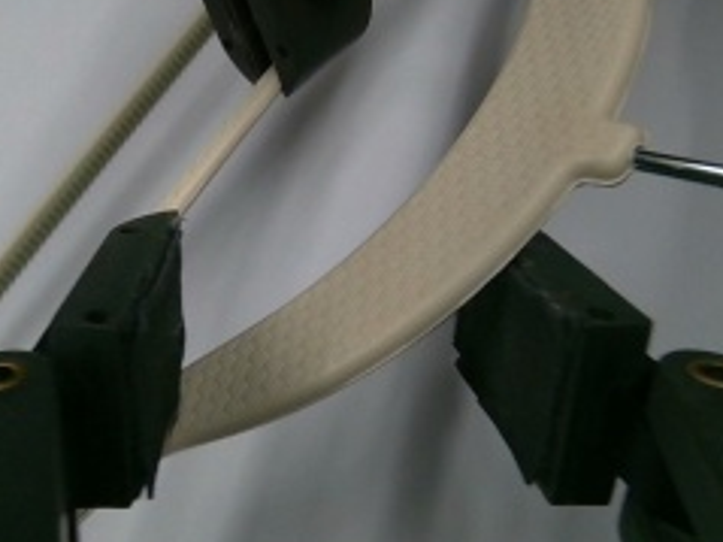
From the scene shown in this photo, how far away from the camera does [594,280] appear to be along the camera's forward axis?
0.287 feet

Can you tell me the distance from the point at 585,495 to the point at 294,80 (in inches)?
3.46

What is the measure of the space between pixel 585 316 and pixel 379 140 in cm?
12.4

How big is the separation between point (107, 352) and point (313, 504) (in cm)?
8.5

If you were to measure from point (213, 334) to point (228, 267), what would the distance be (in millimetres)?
20

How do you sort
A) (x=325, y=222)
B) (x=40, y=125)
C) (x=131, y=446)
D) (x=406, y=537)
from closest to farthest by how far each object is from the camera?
(x=131, y=446), (x=406, y=537), (x=325, y=222), (x=40, y=125)

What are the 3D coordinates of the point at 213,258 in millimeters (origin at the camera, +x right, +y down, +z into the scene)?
(-42, -3, 184)

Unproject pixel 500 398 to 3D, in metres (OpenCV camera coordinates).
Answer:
(0.019, 0.018, 0.095)

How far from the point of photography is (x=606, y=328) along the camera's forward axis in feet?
0.253

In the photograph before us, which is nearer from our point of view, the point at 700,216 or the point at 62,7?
the point at 700,216

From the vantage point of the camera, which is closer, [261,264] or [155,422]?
[155,422]

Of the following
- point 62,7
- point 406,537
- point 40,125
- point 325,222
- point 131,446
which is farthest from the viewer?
point 62,7

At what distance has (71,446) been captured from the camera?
0.243 feet

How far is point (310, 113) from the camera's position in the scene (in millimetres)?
204

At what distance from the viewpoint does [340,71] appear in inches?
8.30

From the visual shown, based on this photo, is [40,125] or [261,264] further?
[40,125]

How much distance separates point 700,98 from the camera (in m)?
0.177

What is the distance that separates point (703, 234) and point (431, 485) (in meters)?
0.084

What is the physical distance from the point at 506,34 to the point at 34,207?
16.1 cm

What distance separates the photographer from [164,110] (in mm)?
219

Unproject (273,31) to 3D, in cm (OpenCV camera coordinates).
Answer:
(-1.7, -4.5, 12.1)

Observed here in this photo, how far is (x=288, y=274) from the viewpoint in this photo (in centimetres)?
17.6

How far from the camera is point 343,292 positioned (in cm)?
8.7
